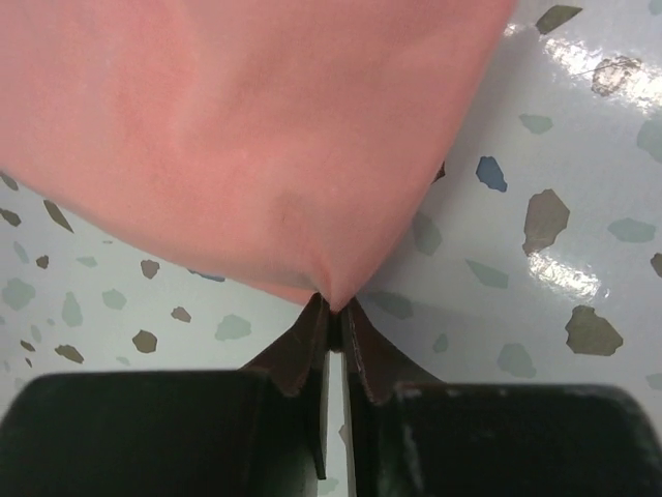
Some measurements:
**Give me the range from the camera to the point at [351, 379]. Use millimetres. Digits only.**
75

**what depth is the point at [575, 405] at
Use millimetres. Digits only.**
32

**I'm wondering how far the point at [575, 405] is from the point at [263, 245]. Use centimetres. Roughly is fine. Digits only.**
11

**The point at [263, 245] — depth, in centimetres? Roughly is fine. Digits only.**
13

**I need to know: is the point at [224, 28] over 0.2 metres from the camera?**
no

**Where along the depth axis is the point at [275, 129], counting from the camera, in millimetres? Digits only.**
119

